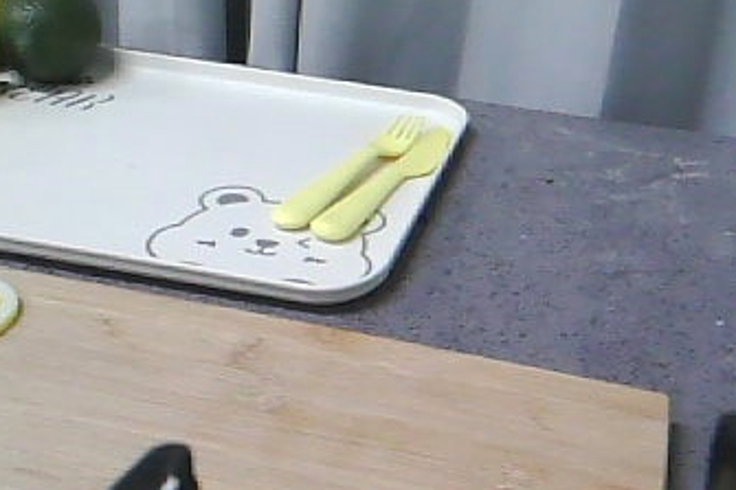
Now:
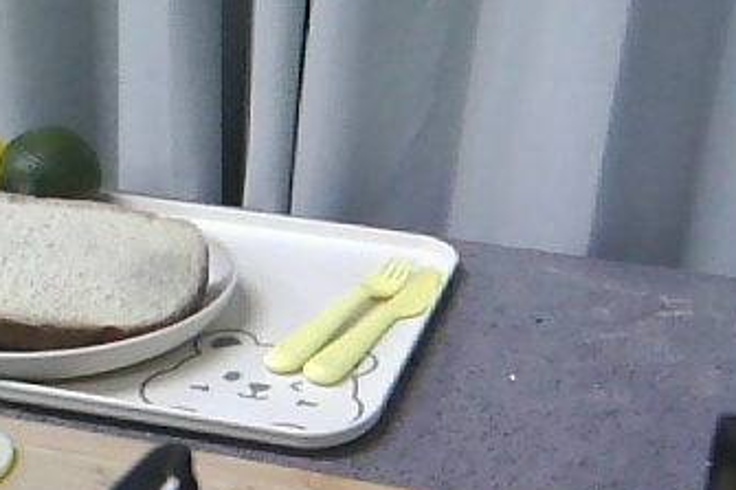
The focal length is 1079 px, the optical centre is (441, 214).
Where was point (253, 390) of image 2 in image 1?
[261, 246]
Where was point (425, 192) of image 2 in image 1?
[433, 52]
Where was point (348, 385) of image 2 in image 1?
[356, 243]
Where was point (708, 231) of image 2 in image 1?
[725, 94]
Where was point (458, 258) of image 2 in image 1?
[467, 118]
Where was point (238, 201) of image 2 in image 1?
[242, 57]
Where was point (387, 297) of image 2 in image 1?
[395, 157]
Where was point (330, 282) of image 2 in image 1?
[338, 141]
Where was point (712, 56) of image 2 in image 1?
out of view
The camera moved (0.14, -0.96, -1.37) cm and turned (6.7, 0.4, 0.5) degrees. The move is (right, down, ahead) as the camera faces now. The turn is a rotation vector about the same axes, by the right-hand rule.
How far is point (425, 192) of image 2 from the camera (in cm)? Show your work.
Same point in image 1: (433, 52)
Lens distortion: small
Without the rotation = (433, 52) rotated by (-6.7, -0.4, -0.5) degrees = (425, 179)
Shift in y = 179 - 192 = -13 px
Pixels from centre = 179 - 214 = -35 px
Depth = (focal length · move down - pixels from centre · move ahead) / shift = (1079 · (-0.96) - (-35) · (-1.37)) / (-13) = (-1035.84 - 47.95) / (-13) = -1083.79 / (-13) = 83.4 cm
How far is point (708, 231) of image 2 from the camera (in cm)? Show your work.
Same point in image 1: (725, 94)
Lens distortion: small
Without the rotation = (725, 94) rotated by (-6.7, -0.4, -0.5) degrees = (715, 218)
Shift in y = 218 - 231 = -13 px
Pixels from centre = 218 - 214 = 4 px
Depth = (focal length · move down - pixels from centre · move ahead) / shift = (1079 · (-0.96) - 4 · (-1.37)) / (-13) = (-1035.84 - (-5.48)) / (-13) = -1030.36 / (-13) = 79.3 cm
